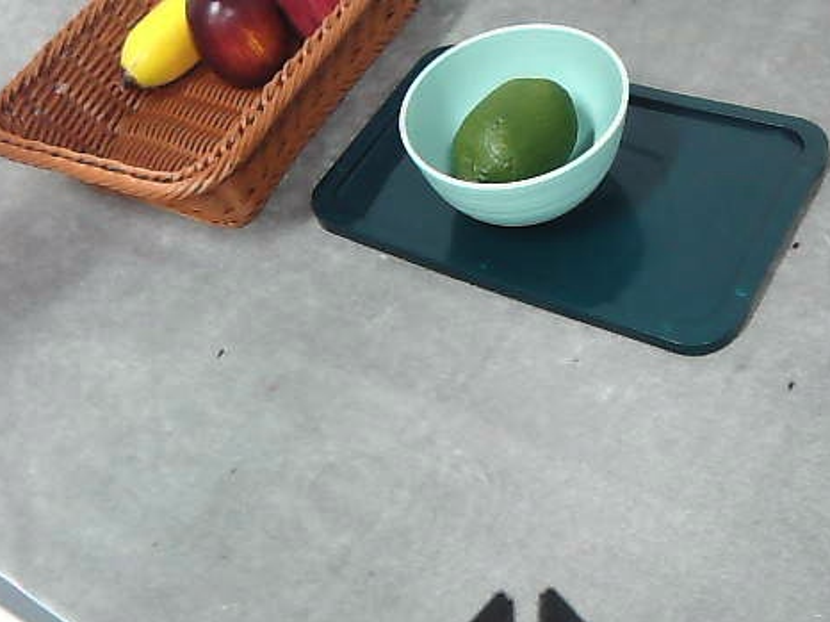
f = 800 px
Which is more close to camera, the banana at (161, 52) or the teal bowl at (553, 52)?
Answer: the teal bowl
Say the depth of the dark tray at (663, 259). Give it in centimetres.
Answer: 42.1 cm
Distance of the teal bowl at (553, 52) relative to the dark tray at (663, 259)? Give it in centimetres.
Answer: 13.2 cm
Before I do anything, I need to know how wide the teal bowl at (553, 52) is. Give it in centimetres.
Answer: 11.9 cm
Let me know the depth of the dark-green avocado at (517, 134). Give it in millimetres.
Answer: 410 mm
